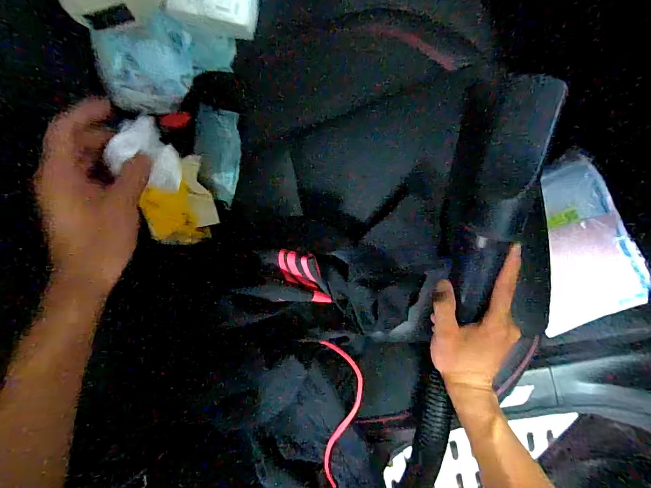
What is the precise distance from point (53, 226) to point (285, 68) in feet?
1.12

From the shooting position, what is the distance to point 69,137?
0.27m

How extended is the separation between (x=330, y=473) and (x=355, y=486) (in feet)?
0.11

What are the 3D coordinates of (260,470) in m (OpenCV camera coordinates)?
(-0.081, 0.286, 0.450)

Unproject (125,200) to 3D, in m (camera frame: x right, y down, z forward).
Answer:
(-0.164, -0.036, 0.294)

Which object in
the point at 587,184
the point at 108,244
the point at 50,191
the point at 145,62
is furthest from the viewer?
the point at 587,184

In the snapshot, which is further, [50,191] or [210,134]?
[210,134]

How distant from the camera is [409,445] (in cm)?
42.9

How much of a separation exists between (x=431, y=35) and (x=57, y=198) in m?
0.41

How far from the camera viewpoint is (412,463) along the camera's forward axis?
0.43 meters

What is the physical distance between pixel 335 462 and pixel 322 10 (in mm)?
570

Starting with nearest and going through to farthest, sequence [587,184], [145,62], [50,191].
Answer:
[50,191] < [145,62] < [587,184]

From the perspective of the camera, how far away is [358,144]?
464mm

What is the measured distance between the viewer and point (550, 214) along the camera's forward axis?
686mm

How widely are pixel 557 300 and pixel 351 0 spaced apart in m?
0.65

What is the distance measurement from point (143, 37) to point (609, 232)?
0.81 m

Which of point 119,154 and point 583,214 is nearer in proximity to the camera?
point 119,154

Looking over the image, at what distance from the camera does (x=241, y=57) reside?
47.2cm

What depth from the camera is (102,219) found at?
0.28 meters

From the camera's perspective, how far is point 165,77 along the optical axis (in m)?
0.46

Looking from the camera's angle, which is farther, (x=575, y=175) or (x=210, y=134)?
(x=575, y=175)

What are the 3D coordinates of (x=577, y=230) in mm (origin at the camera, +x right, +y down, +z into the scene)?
(478, -25, 678)

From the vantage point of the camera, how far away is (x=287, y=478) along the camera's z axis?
0.45 m
